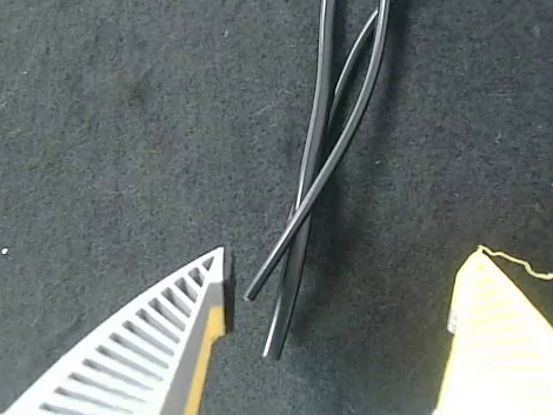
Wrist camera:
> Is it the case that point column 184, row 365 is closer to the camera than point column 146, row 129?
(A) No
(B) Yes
(B) Yes
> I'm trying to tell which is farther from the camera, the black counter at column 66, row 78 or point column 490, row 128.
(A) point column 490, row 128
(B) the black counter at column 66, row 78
(B) the black counter at column 66, row 78
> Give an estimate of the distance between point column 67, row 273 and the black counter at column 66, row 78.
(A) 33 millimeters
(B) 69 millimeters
(B) 69 millimeters
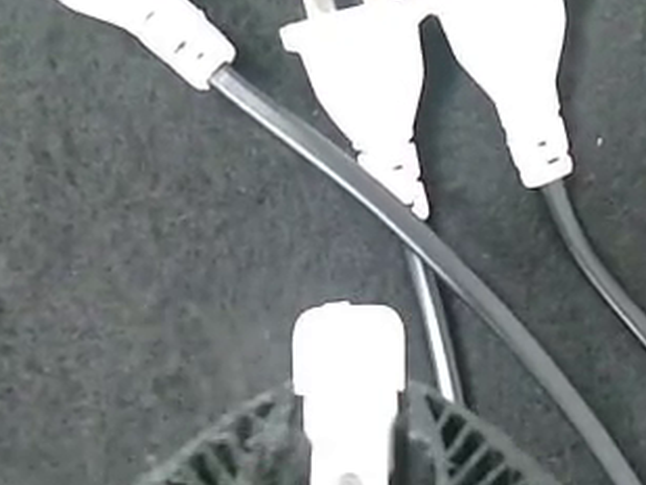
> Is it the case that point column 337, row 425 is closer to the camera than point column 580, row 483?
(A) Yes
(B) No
(A) Yes
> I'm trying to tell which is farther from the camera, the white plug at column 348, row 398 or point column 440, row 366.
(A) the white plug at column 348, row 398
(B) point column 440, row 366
(B) point column 440, row 366
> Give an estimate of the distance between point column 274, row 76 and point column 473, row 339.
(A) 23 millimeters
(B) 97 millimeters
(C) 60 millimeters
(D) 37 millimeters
(C) 60 millimeters
